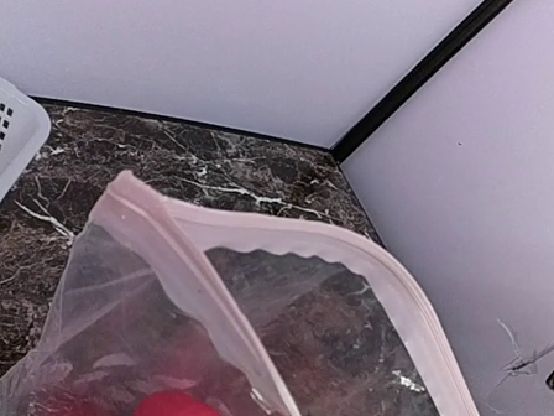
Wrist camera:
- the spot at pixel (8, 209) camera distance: 390 millimetres
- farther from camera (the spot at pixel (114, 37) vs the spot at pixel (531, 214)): the spot at pixel (531, 214)
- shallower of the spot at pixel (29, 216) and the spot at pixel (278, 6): the spot at pixel (29, 216)
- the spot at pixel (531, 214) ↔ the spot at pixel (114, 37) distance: 736 millimetres
